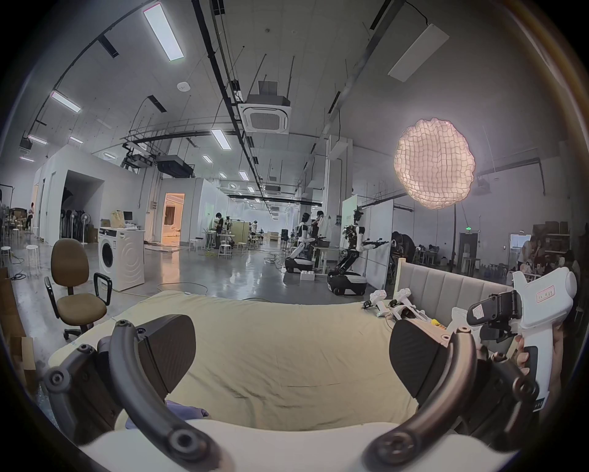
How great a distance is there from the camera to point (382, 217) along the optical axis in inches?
122.01

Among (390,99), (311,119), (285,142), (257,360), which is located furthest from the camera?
(285,142)

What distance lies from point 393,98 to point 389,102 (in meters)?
0.199

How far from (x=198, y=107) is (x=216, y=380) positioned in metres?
6.955

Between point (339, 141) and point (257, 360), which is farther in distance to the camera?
point (339, 141)

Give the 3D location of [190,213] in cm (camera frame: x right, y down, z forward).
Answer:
(-428.8, -96.7, 626.4)

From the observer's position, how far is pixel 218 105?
14.006ft

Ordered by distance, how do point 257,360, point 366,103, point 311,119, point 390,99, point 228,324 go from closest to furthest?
1. point 257,360
2. point 228,324
3. point 390,99
4. point 366,103
5. point 311,119

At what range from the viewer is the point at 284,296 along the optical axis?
267.9 cm

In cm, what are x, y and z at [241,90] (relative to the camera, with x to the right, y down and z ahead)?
(-161.9, -441.5, 388.4)

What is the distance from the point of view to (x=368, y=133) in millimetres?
5586

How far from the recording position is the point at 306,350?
0.677 metres

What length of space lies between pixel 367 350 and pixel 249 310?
2.420 ft

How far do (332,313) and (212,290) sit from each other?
2119 mm

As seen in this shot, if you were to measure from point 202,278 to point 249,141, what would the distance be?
6.536 meters

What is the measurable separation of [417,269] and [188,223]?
7.403m

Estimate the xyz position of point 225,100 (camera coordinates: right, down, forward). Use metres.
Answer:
(-1.407, -2.745, 2.622)

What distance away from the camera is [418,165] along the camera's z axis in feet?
4.086

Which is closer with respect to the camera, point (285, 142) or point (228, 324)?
point (228, 324)

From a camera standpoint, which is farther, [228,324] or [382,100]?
[382,100]

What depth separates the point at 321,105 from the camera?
448.1 centimetres

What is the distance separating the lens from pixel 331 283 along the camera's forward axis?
9.639ft

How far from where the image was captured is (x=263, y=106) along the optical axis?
254.2 cm
